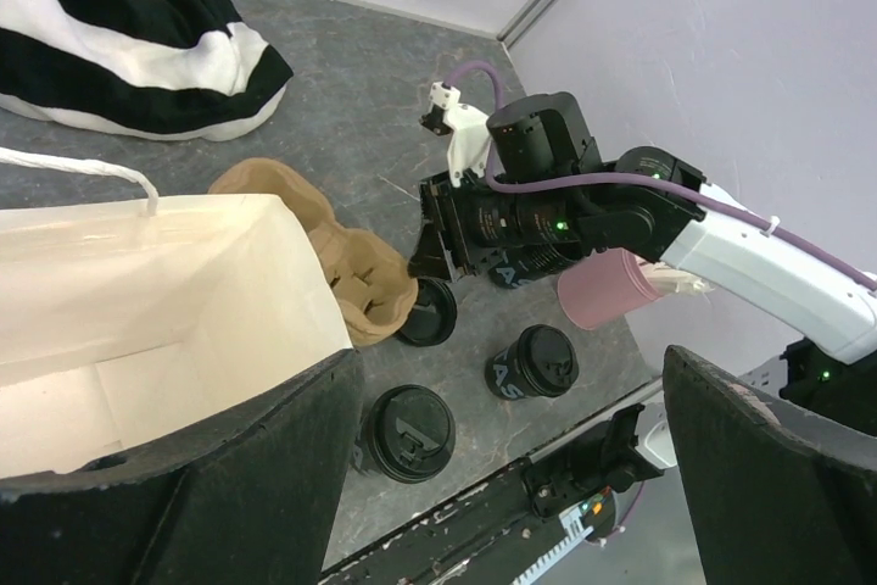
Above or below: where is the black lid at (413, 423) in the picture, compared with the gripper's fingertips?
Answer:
below
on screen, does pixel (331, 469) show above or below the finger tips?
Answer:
below
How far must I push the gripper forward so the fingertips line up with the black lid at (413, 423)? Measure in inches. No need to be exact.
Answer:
5
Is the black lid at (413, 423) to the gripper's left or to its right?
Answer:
left
